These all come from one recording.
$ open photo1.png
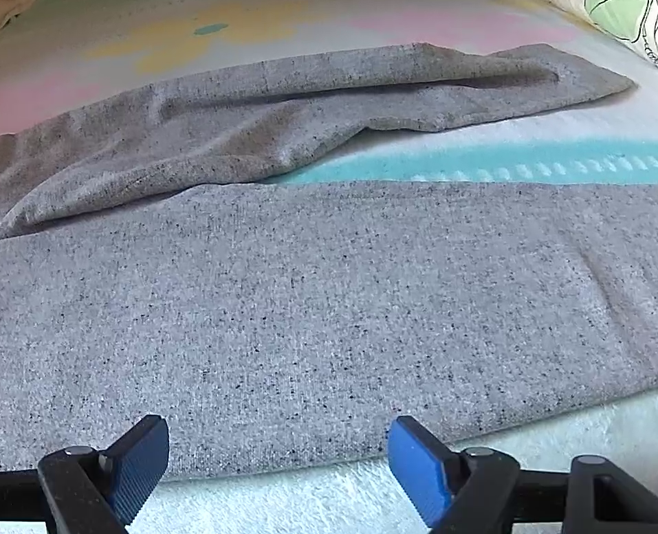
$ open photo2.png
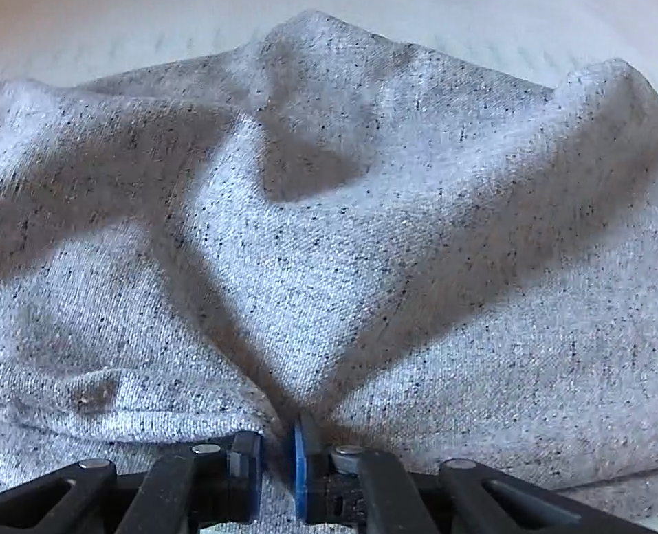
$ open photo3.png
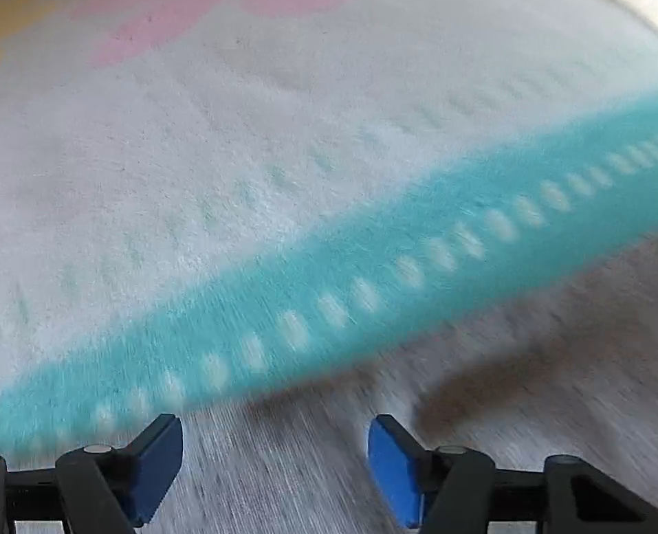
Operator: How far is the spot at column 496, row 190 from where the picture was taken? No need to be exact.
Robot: 27 centimeters
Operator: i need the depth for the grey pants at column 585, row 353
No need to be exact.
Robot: 21 centimeters
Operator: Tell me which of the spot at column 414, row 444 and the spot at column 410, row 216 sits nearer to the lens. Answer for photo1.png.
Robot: the spot at column 414, row 444
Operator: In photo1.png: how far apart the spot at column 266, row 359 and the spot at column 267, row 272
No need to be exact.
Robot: 6 centimeters
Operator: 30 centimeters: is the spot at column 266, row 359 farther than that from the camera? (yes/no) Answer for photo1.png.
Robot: no
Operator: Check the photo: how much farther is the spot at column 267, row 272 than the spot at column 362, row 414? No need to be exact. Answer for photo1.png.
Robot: 7 centimeters
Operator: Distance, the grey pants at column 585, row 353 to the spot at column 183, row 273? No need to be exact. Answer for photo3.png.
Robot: 20 centimeters
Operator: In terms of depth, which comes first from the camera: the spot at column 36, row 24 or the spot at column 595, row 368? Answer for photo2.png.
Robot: the spot at column 595, row 368
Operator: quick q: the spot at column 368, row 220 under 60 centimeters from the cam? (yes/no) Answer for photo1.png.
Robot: yes
